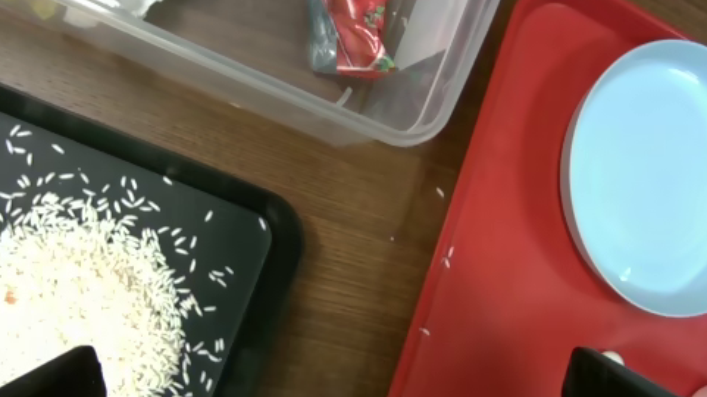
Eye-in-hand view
With columns numbered from the left edge, is the column shift that would bring the red tray near <518, 305> to the centre positive or negative?
=> negative
Which half of the photo could you skip when looking for the part of the red tray near <518, 305>, left or right?
=> left
